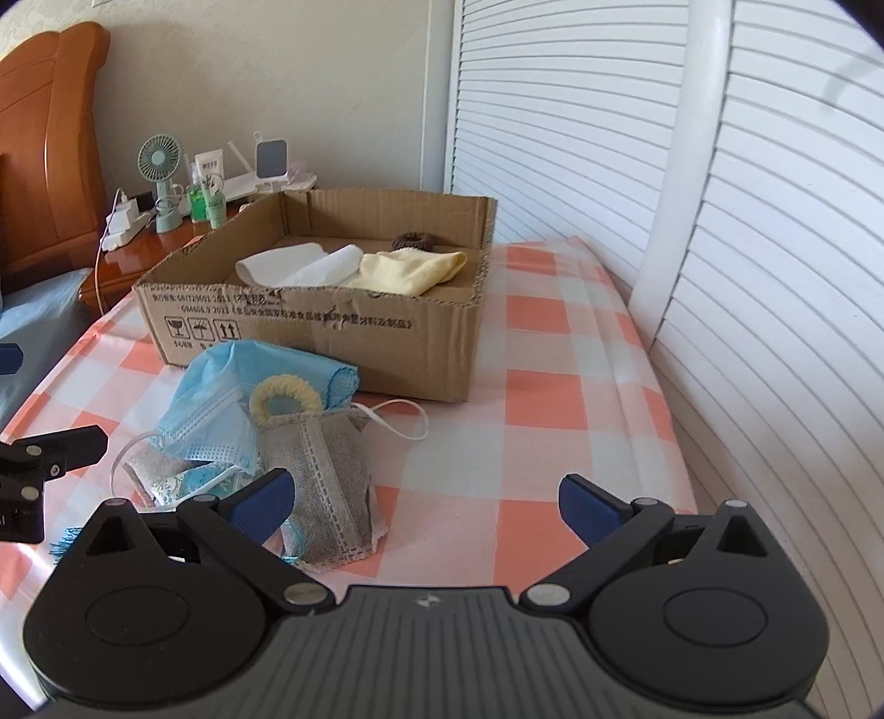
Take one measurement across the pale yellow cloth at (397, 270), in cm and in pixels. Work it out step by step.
Actual size: about 8.6 cm
Opposite edges: (359, 267), (454, 275)
Size in pixels = sqrt((454 - 359)^2 + (275 - 267)^2) = 95 px
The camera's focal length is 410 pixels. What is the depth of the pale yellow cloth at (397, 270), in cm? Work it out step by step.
Distance from the camera = focal length * actual size / size in pixels = 410 * 8.6 / 95 = 37.1 cm
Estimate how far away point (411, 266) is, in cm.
34.6
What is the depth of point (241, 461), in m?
0.19
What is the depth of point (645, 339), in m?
0.38
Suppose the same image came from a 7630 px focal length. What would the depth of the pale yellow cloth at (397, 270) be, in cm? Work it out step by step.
Distance from the camera = focal length * actual size / size in pixels = 7630 * 8.6 / 95 = 690.7 cm
